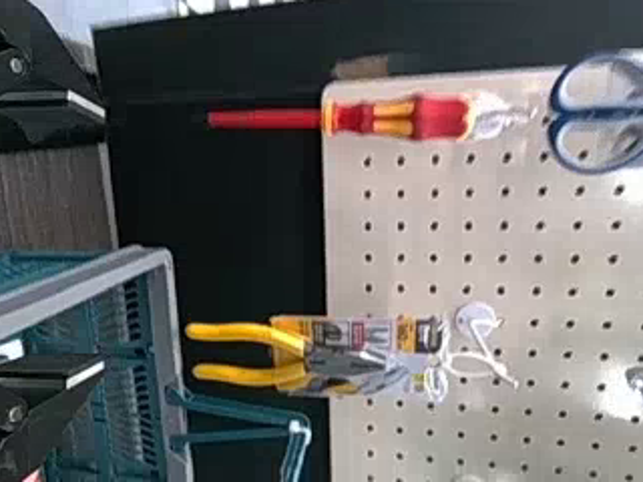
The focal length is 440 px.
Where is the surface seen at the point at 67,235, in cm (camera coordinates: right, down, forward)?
(-26.9, -0.5, 44.4)

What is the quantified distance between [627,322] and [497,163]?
176mm

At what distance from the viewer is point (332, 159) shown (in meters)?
0.395

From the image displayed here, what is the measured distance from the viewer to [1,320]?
0.219 meters

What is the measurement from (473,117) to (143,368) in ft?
1.127

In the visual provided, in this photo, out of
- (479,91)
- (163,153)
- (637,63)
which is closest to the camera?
(637,63)

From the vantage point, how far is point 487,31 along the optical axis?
40.4 centimetres

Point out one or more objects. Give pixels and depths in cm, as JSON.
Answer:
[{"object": "pegboard", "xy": [521, 231], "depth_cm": 38.2}, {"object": "white hook", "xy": [473, 326], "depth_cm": 39.6}]

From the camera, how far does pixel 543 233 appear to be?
1.246 ft

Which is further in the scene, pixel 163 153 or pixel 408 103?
pixel 163 153

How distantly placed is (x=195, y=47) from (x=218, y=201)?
0.168 m

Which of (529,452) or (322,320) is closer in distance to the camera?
(322,320)

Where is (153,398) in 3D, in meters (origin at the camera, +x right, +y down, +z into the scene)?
(-0.152, 0.143, 0.383)

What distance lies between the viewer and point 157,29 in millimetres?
465

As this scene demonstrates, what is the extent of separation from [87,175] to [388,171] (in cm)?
33.8

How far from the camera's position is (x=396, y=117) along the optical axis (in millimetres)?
310

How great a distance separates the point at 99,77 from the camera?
1.581ft

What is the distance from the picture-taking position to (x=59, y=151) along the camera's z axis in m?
0.433
